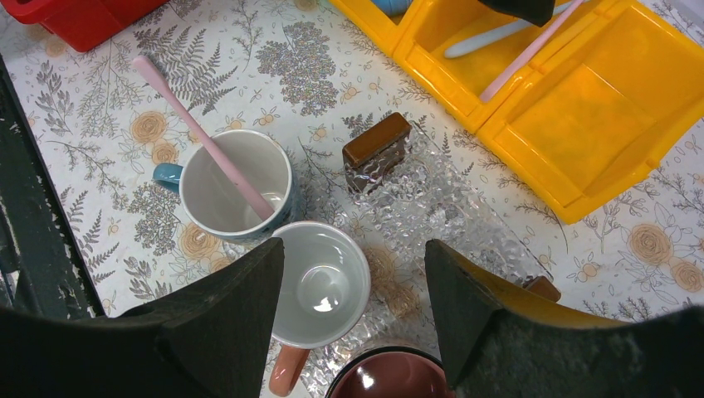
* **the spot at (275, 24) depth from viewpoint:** 43.4 cm
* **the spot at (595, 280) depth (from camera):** 33.2 cm
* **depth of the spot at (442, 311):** 11.9 cm
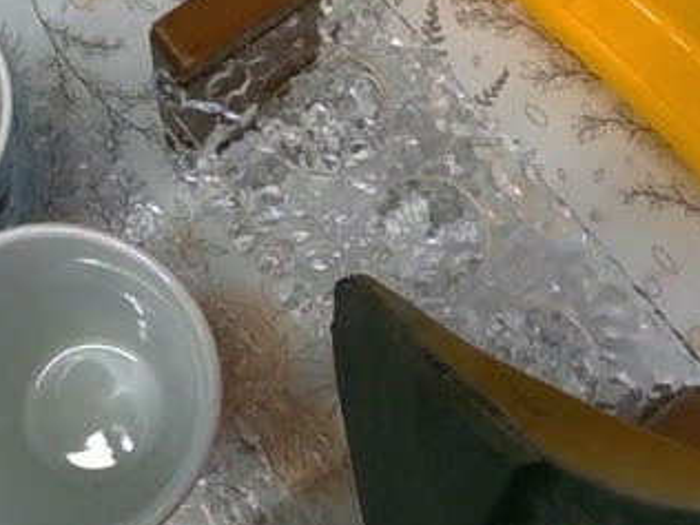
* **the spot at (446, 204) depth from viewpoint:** 36.3 cm
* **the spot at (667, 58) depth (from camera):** 33.9 cm
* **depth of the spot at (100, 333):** 31.7 cm
